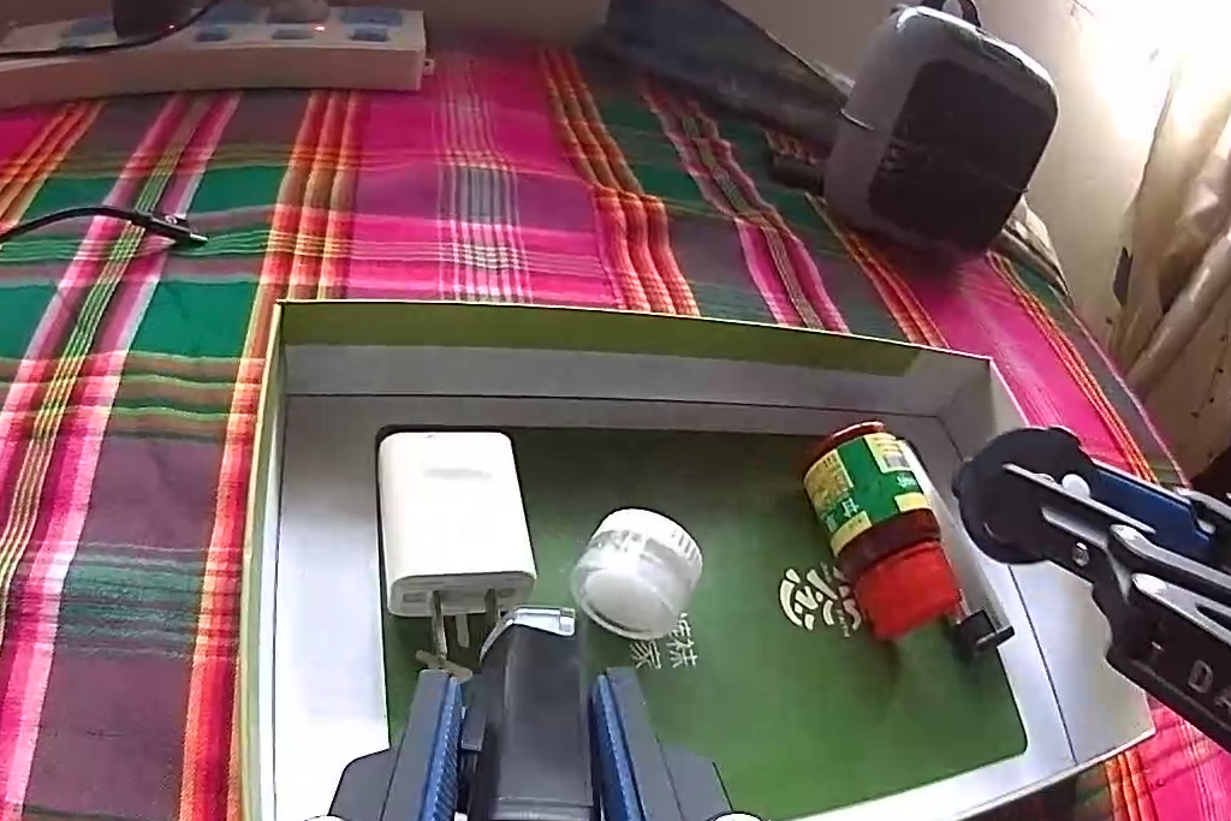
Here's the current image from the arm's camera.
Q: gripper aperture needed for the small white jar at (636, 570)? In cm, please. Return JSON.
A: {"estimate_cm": 2.7}
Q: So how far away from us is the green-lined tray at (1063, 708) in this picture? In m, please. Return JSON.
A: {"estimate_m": 0.189}
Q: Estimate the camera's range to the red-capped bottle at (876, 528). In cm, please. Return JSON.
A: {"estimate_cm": 18.1}
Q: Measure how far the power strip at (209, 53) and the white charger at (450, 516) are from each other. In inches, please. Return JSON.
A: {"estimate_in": 11.9}
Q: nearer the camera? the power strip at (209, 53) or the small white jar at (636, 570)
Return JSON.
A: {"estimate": "small white jar"}
